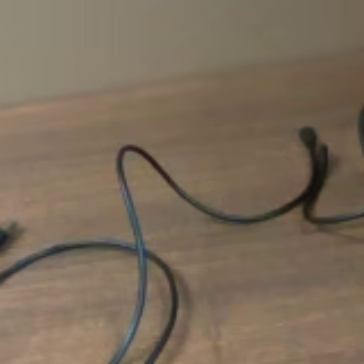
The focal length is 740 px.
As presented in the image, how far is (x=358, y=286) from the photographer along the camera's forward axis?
391mm

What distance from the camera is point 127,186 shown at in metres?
0.486

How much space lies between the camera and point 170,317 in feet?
1.256

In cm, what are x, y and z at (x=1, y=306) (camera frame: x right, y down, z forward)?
(-9.8, 6.6, 40.1)

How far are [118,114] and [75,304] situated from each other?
0.221 meters

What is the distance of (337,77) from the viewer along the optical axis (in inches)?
23.72

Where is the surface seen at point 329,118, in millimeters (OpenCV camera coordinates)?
(107, -48, 546)

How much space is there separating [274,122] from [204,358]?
236 millimetres

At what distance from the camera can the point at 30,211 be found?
47.7 centimetres

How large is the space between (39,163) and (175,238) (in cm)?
14.1

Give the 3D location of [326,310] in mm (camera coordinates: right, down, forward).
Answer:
(70, 62, 377)

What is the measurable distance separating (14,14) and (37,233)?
21.6 centimetres

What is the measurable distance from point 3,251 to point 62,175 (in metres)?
0.087

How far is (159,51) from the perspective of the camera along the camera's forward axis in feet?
2.042

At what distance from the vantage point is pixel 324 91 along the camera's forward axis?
584mm

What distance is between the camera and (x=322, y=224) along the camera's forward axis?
0.436 m

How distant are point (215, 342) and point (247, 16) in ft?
1.105

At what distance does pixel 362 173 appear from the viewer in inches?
18.88
